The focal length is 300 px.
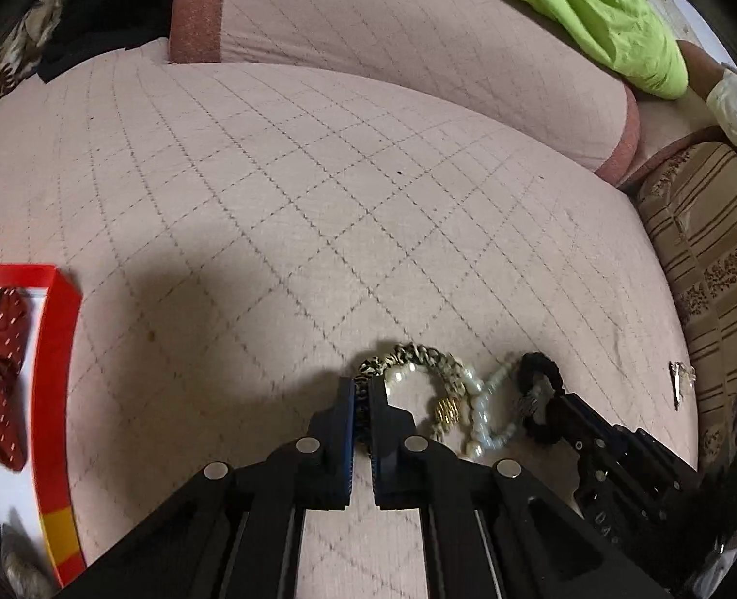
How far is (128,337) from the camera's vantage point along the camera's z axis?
0.11 m

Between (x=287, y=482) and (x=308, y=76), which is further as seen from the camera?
(x=308, y=76)

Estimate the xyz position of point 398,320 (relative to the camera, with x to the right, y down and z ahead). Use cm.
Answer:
(1.5, 1.1, 15.1)

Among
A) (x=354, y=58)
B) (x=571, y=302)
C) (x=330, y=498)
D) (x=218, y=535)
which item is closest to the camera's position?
(x=218, y=535)

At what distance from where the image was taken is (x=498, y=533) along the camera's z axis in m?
0.04

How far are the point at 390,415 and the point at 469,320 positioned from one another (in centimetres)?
9.2

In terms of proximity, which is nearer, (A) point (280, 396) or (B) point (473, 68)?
(A) point (280, 396)

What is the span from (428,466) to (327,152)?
193 mm

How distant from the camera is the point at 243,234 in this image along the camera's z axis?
0.14 m

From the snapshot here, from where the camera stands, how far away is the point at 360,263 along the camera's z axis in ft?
0.52

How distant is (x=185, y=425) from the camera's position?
0.10m

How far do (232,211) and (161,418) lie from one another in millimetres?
113

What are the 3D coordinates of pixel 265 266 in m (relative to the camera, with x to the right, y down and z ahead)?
(-0.051, -0.017, 0.141)

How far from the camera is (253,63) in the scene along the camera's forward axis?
9.30 inches

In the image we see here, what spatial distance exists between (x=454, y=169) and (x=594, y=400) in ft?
0.71

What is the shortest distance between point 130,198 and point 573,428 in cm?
29.8

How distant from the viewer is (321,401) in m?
0.12

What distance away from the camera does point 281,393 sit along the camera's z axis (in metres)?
0.12

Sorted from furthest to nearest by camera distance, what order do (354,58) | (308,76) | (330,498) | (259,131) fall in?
(354,58), (308,76), (259,131), (330,498)

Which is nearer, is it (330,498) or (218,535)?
(218,535)

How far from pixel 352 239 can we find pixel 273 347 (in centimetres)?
7.3

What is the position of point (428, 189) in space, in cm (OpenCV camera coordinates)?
(4.3, -7.8, 19.9)

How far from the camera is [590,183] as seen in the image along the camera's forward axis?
0.34 m
